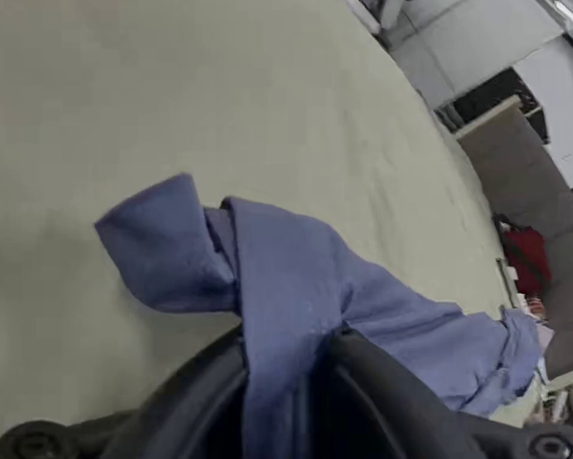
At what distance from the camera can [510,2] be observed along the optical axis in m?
2.38

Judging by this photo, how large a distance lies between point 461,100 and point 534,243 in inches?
84.63

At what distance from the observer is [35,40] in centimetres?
11.7

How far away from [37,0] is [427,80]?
3466mm

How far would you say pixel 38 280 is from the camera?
9.7cm

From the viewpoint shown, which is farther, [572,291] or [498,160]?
[498,160]

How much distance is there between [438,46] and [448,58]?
0.22 metres

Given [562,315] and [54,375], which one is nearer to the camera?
[54,375]

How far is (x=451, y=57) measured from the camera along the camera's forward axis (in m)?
2.78

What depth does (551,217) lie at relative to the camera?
1062mm

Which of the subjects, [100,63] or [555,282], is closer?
[100,63]

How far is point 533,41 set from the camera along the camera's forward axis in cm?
220.8

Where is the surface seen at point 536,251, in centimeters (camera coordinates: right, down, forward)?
(91.5, 12.2, 105.0)

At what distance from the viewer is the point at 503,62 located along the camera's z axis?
240.5 centimetres

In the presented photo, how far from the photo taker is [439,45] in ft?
9.51

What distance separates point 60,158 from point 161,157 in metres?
0.05

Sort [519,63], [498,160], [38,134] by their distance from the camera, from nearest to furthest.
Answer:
[38,134], [498,160], [519,63]

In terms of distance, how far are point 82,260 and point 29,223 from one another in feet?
0.08

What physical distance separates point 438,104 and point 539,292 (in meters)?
2.36

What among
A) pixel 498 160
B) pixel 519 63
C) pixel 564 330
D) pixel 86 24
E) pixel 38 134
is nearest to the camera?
pixel 38 134

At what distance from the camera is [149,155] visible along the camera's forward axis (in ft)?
0.50

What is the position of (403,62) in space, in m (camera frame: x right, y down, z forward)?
(1.258, -1.744, 3.182)

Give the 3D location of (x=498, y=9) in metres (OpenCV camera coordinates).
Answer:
(2.155, -2.097, 2.466)
